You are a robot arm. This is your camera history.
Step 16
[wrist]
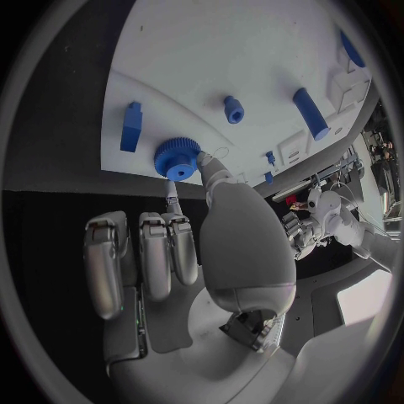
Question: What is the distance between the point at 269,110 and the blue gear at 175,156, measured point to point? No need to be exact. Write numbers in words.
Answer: Ten centimetres

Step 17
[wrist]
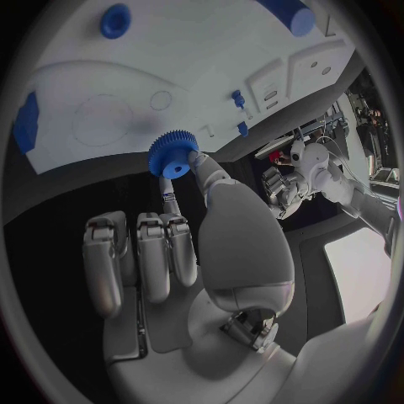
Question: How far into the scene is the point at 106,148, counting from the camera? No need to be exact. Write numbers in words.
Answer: Eleven centimetres

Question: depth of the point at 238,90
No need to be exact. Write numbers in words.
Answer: Twelve centimetres

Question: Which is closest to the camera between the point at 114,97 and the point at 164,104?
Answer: The point at 114,97

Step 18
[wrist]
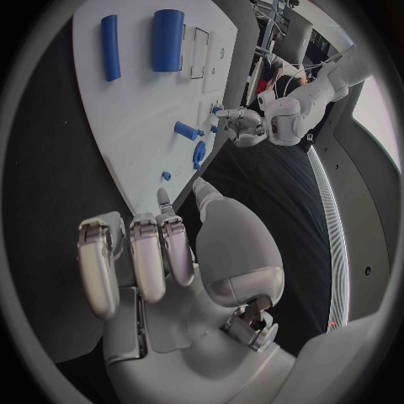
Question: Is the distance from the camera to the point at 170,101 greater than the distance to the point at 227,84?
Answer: No

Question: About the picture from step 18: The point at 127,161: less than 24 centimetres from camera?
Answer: Yes

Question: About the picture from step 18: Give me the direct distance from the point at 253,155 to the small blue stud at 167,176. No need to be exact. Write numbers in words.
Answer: One hundred twenty-two centimetres

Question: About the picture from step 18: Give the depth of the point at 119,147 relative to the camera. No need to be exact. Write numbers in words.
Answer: Ten centimetres

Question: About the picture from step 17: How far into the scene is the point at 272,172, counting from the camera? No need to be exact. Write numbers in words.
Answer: Twenty-five centimetres

